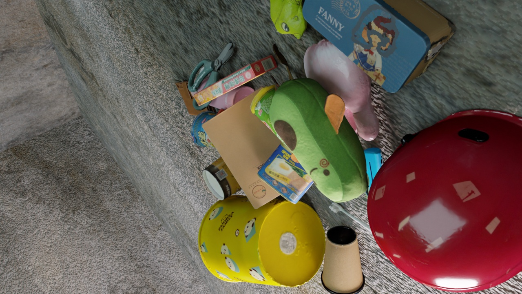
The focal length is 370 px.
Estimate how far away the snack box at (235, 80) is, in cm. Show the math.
Edge pixels: (195, 100), (275, 59)
Actual size across the line of sight: about 16.9 cm
Size in pixels = sqrt((275 - 195)^2 + (100 - 59)^2) = 90 px
Depth = focal length * actual size / size in pixels = 370 * 16.9 / 90 = 69.5 cm
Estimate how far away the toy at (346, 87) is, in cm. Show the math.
Edge pixels: (307, 48), (379, 128)
Actual size across the line of sight: about 15.8 cm
Size in pixels = sqrt((379 - 307)^2 + (128 - 48)^2) = 108 px
Depth = focal length * actual size / size in pixels = 370 * 15.8 / 108 = 54.1 cm
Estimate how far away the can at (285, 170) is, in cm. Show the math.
Edge pixels: (267, 158), (307, 191)
Actual size across the line of sight: about 9.9 cm
Size in pixels = sqrt((307 - 267)^2 + (191 - 158)^2) = 52 px
Depth = focal length * actual size / size in pixels = 370 * 9.9 / 52 = 70.4 cm
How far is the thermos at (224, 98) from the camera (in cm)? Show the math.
Edge pixels: (200, 83), (249, 94)
Actual size across the line of sight: about 11.5 cm
Size in pixels = sqrt((249 - 200)^2 + (94 - 83)^2) = 50 px
Depth = focal length * actual size / size in pixels = 370 * 11.5 / 50 = 85.1 cm
